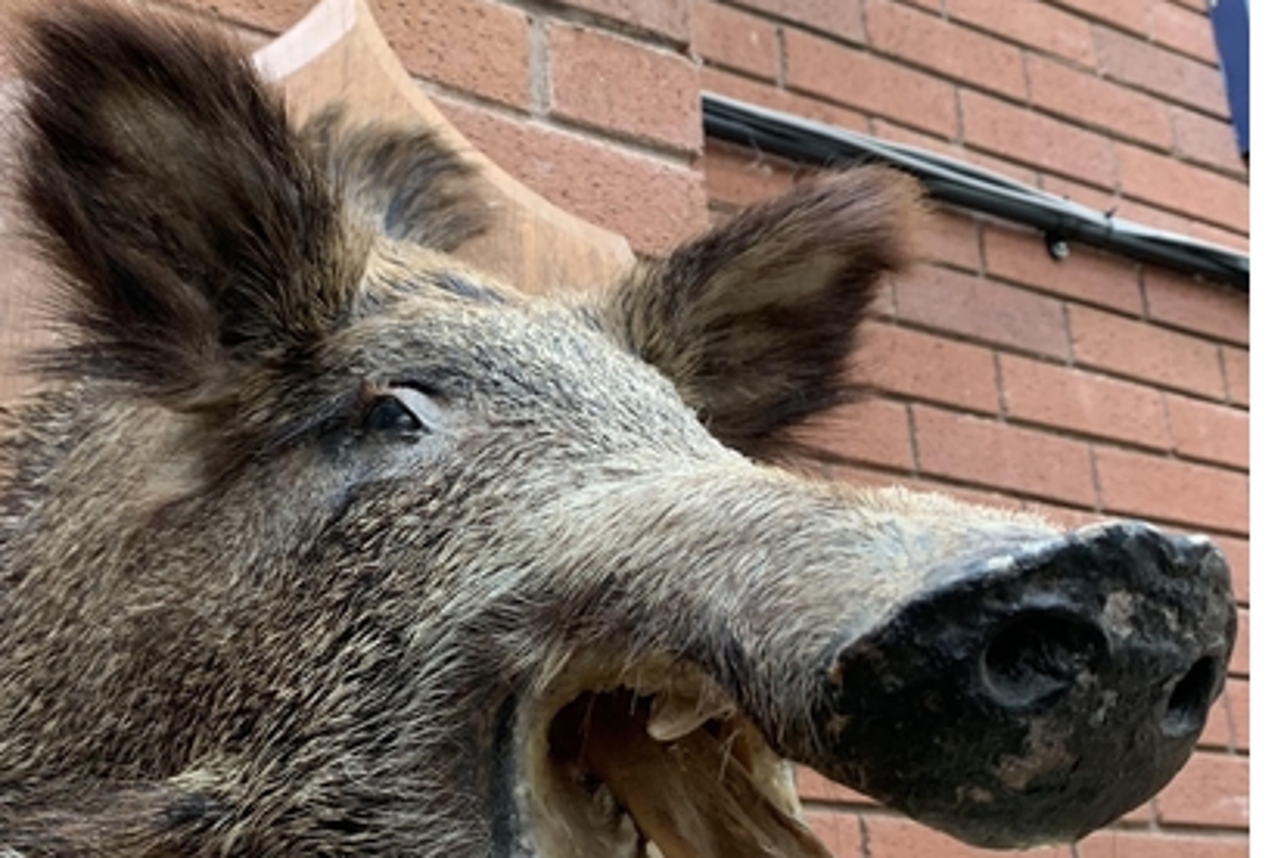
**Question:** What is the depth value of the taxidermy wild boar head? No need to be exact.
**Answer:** 737 millimeters

